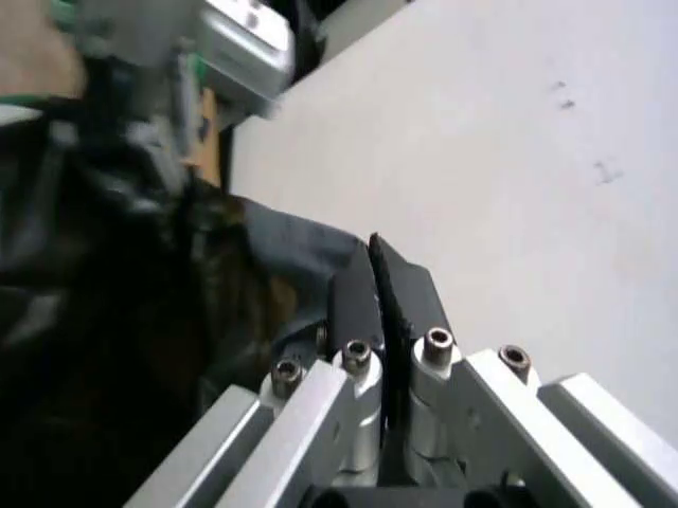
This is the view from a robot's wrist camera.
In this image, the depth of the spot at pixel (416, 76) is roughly 66.9 cm.
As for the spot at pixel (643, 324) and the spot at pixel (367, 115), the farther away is the spot at pixel (367, 115).
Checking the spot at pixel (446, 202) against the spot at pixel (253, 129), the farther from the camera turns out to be the spot at pixel (253, 129).
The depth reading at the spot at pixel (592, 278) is 40.8 cm.
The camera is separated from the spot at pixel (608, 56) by 48.8 cm.
